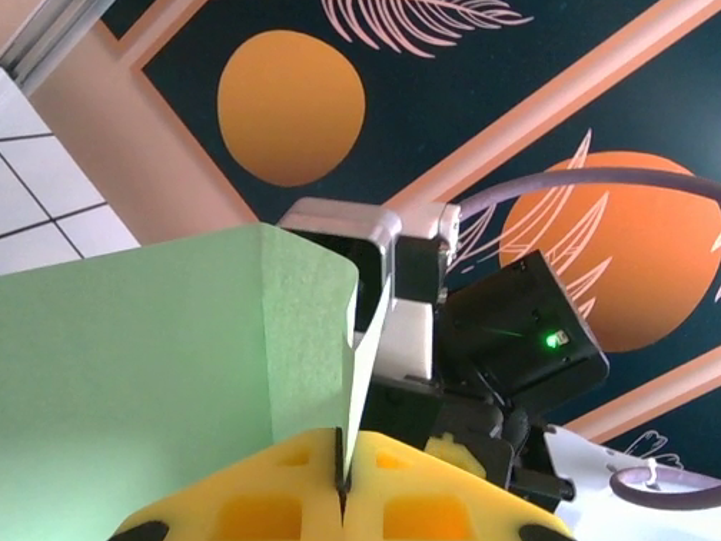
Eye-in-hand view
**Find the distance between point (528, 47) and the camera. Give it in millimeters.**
591 millimetres

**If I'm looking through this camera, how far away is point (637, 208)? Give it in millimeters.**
622 millimetres

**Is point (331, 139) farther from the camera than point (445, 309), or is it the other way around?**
Point (331, 139)

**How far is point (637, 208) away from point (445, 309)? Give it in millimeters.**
431 millimetres

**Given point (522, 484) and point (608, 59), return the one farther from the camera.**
Point (608, 59)

